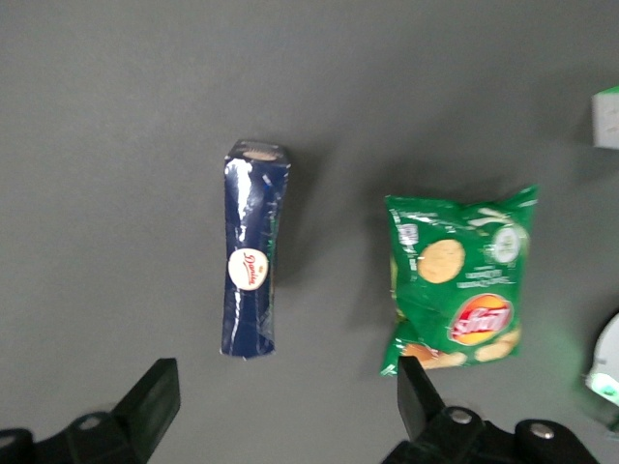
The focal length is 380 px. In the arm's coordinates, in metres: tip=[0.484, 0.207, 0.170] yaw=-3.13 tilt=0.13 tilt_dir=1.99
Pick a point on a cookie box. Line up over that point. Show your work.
Cookie box: pixel (251, 251)
Spot straight below the gripper: (287, 233)
Gap right in the image: about -0.023 m
Gap up in the image: about 0.014 m (as if seen from straight overhead; perspective puts the point's pixel below the landing spot)
Image right, in the arm's axes = (cos(yaw), sin(yaw)) = (cos(-3.13), sin(-3.13)) = (-1.000, -0.012)
Image up, in the arm's axes = (-sin(yaw), cos(yaw)) = (0.012, -1.000)
Move = gap right * image right + gap up * image up = -0.023 * (-1.000, -0.012) + 0.014 * (0.012, -1.000) = (0.023, -0.014) m
New position = tip + move = (0.484, 0.207) + (0.023, -0.014) = (0.507, 0.193) m
Length of the move = sqrt(0.023^2 + (-0.014)^2) = 0.027 m
Lined up already (within 0.02 m)? 0.027 >= 0.02, so no
